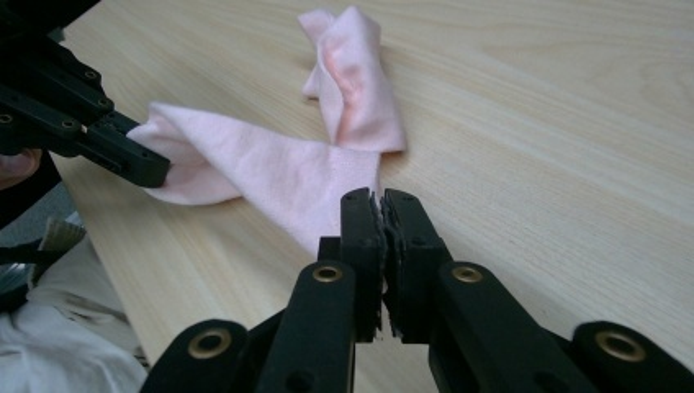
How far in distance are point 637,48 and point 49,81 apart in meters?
0.29

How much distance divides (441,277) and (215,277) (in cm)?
14.4

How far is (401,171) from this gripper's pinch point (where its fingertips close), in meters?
0.07

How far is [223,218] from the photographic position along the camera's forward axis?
0.20 m

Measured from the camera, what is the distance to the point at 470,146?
17.4cm

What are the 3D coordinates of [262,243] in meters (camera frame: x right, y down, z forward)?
(-0.043, 0.024, 0.184)

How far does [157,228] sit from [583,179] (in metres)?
0.22

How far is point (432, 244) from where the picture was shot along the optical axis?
76 mm

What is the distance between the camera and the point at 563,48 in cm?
18.7

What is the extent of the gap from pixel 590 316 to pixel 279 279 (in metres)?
0.13

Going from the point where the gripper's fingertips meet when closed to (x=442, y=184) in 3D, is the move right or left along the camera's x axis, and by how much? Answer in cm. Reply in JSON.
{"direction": "right", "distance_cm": 3.7}

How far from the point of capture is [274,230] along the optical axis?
185 mm

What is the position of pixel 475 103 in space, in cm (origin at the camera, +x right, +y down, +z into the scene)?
(6.8, -4.8, 18.6)

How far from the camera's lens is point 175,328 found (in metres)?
0.17

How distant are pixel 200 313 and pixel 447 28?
218 millimetres

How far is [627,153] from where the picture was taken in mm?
149

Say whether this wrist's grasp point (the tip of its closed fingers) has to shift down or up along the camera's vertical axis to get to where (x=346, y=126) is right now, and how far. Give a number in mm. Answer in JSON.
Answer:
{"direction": "up", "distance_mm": 41}

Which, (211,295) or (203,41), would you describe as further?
(203,41)

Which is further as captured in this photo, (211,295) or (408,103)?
(408,103)

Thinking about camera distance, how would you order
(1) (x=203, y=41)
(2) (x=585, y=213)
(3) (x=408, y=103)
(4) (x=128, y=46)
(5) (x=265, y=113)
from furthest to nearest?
1. (4) (x=128, y=46)
2. (1) (x=203, y=41)
3. (5) (x=265, y=113)
4. (3) (x=408, y=103)
5. (2) (x=585, y=213)

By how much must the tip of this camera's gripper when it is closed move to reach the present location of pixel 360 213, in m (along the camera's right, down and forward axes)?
(-0.005, -0.002, -0.023)

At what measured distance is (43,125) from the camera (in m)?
0.16

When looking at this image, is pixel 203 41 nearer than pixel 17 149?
No

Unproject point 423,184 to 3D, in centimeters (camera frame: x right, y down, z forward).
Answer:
(3.7, -0.6, 17.1)

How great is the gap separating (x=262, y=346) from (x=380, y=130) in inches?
5.19

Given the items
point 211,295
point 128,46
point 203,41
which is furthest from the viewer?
point 128,46

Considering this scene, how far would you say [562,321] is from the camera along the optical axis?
0.412 ft
